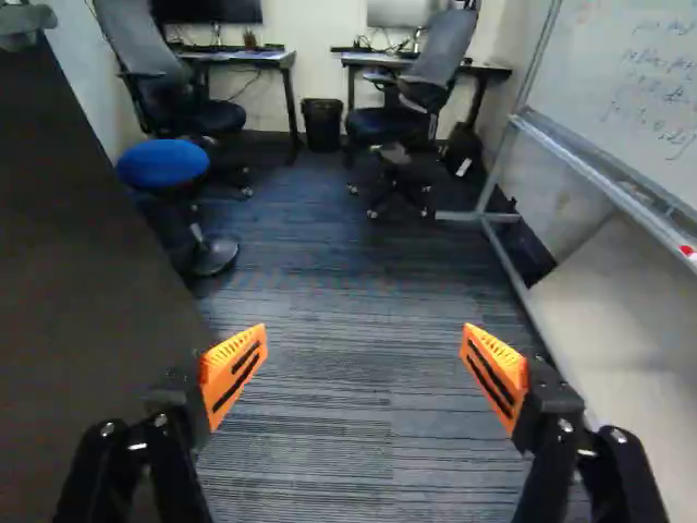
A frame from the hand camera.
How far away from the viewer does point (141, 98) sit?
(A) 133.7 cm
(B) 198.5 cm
(A)
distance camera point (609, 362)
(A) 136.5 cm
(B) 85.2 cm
(B)
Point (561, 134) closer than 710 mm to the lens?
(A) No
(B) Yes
(A)
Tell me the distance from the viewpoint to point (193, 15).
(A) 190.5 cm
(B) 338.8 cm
(A)
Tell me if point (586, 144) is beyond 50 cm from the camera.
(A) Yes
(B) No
(A)
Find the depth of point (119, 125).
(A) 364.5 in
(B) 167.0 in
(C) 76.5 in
(C)
